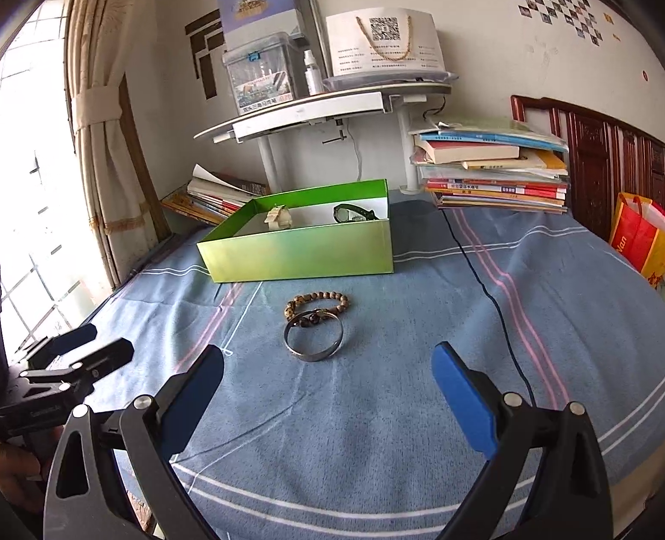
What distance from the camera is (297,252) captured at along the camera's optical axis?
33.2 centimetres

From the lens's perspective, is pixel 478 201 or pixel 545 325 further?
pixel 478 201

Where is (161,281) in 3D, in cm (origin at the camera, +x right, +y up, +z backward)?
(-34.0, -2.2, -44.4)

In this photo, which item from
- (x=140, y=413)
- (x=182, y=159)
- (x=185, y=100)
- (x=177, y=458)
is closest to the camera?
(x=140, y=413)

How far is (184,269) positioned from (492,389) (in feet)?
1.73

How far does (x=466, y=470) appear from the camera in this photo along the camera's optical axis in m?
0.12

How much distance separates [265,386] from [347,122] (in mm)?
619

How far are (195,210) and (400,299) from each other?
0.58 meters

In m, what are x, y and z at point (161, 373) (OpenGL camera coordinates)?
(-0.197, -0.118, -0.239)

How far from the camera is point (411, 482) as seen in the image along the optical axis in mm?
124

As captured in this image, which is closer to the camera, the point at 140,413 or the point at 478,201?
the point at 140,413

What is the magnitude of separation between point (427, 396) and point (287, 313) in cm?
17.3

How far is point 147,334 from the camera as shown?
30.5 cm

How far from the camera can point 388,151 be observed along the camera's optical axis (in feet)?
2.05

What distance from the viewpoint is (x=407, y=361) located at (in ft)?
0.70

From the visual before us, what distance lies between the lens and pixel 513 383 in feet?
0.53

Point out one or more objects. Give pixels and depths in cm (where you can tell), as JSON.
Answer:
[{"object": "brown beaded bracelet", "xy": [317, 301]}, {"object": "open green box", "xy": [299, 255], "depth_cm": 33.5}, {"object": "silver bangle", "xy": [314, 342]}, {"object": "black cable", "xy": [492, 298]}, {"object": "wooden headboard", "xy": [598, 140]}, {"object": "red-and-yellow bag", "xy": [641, 238]}]

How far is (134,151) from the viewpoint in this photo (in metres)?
0.47
